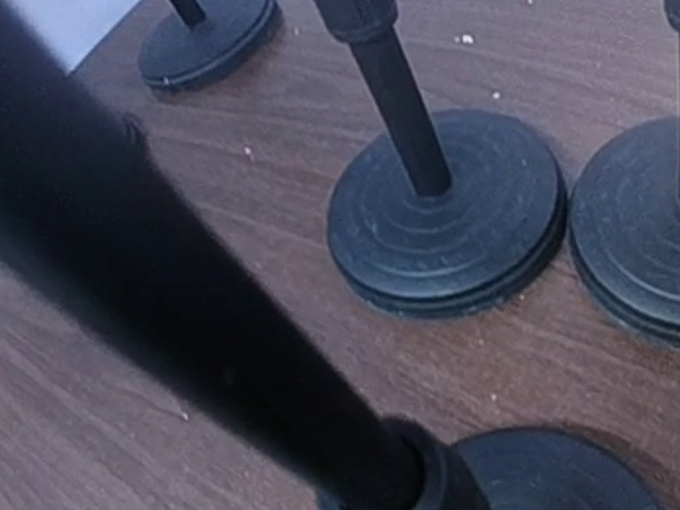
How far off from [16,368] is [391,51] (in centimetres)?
28.3

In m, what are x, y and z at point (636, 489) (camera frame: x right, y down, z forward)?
(0.095, 0.074, 0.188)

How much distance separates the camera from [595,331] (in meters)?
0.240

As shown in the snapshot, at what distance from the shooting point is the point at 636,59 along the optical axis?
0.310 m

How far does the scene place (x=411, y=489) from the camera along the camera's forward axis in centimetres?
8.5

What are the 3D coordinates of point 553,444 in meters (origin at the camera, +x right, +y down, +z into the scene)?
(0.071, 0.063, 0.207)

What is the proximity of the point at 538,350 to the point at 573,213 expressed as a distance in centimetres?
5.7

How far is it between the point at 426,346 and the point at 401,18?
23.0cm

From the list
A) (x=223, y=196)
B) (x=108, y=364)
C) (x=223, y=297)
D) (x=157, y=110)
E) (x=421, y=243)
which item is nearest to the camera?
(x=223, y=297)

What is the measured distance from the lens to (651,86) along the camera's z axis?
0.296 meters

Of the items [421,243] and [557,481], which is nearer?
[557,481]

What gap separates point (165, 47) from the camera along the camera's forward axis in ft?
1.518

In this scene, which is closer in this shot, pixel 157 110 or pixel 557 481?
pixel 557 481

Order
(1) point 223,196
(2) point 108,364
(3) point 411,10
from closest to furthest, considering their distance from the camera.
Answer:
(2) point 108,364, (1) point 223,196, (3) point 411,10

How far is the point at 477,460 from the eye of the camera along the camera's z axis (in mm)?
213

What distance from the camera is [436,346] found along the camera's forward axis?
0.263m

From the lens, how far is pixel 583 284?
254 mm

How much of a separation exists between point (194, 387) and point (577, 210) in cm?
22.8

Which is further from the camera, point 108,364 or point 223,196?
point 223,196

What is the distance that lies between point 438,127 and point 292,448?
0.257 meters

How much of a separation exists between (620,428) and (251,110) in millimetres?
286

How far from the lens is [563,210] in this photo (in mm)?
265

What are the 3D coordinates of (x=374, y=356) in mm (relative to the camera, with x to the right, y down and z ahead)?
(14, 42, 271)
